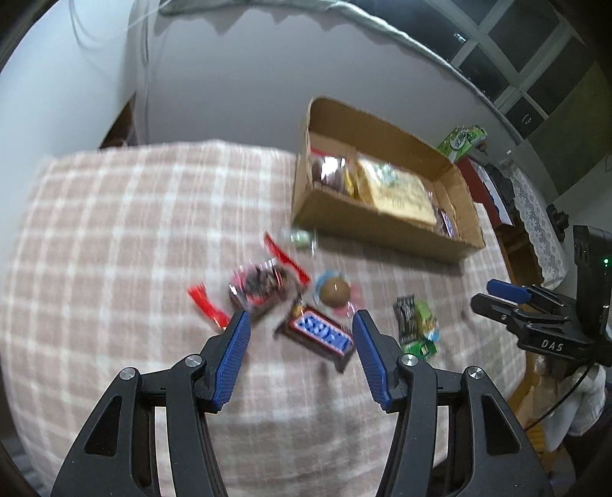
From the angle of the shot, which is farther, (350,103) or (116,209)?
(350,103)

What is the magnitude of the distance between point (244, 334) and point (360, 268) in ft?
0.521

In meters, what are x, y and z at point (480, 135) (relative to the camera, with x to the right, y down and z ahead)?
(0.709, -0.469, 0.643)

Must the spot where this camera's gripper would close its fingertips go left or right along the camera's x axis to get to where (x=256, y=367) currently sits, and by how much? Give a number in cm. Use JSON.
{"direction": "left", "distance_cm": 3.5}

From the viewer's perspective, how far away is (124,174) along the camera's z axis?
189 mm

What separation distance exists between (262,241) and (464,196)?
0.308 metres

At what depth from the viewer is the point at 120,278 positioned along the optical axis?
0.157 metres

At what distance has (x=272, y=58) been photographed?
1.476ft

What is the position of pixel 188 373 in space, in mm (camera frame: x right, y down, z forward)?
(-39, 41, 68)

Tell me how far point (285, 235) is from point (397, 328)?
0.493 feet

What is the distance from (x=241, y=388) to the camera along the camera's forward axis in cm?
15.7

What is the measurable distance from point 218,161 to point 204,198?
0.053 metres

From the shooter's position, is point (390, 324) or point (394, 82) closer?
point (390, 324)

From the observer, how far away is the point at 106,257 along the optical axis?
157mm

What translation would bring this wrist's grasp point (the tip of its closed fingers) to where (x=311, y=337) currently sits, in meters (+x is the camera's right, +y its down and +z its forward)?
(0.008, 0.029, 0.044)

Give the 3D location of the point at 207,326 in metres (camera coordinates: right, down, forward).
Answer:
(-0.074, 0.057, 0.169)

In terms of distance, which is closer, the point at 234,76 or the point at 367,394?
the point at 367,394

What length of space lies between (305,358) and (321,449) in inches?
3.47

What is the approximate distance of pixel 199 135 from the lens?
643 millimetres

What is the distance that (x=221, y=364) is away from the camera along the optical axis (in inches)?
3.02

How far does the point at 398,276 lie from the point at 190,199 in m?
0.238

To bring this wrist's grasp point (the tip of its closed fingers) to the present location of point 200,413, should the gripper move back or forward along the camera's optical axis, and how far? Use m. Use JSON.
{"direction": "back", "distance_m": 0.076}

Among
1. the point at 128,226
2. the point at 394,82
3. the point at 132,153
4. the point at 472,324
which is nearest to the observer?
the point at 128,226

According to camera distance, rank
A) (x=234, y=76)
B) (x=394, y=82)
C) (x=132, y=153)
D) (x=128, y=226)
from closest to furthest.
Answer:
(x=128, y=226), (x=132, y=153), (x=234, y=76), (x=394, y=82)

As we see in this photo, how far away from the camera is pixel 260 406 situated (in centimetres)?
15.4

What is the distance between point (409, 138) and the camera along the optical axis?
0.969 feet

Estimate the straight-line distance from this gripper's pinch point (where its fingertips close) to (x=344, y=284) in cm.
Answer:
8.8
